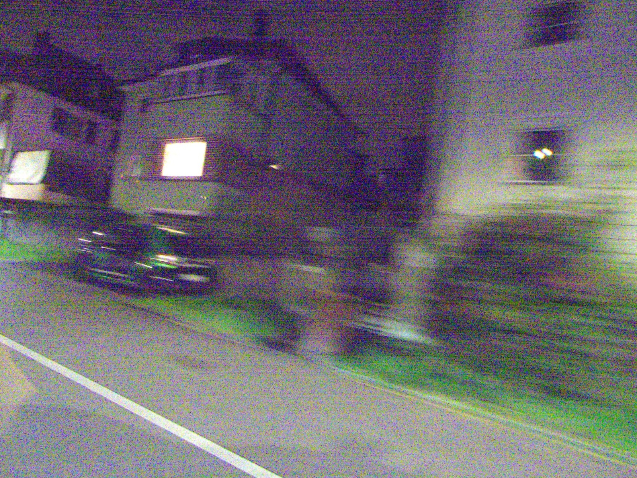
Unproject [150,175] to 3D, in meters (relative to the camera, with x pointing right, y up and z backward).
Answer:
(-6.16, 2.23, -14.48)

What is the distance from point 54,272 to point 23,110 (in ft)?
51.2

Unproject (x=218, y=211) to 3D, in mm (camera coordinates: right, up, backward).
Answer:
(-3290, 870, -12922)

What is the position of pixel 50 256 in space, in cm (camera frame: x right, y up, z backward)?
(-825, -53, -1211)

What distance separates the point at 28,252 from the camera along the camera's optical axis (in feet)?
40.6

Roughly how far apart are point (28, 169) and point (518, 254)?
74.3ft

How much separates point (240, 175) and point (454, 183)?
766 centimetres

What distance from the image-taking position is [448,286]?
522 cm

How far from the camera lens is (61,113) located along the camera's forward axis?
2241cm

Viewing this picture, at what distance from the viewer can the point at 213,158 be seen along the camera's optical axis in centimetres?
1296

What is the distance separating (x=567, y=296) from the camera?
430 cm

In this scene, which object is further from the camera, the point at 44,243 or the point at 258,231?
the point at 44,243

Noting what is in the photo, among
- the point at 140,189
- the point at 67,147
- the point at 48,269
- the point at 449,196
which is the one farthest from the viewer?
the point at 67,147

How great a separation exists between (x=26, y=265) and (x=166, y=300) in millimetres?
6043

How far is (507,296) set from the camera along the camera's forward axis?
175 inches

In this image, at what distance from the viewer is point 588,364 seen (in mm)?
4536

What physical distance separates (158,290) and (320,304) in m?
4.12

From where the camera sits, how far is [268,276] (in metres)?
8.70

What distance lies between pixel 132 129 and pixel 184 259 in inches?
502

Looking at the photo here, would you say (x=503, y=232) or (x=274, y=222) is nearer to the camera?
(x=503, y=232)

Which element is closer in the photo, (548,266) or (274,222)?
(548,266)

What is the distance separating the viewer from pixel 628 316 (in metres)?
4.24

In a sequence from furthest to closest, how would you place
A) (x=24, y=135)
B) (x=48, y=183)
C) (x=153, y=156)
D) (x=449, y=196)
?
1. (x=24, y=135)
2. (x=48, y=183)
3. (x=153, y=156)
4. (x=449, y=196)
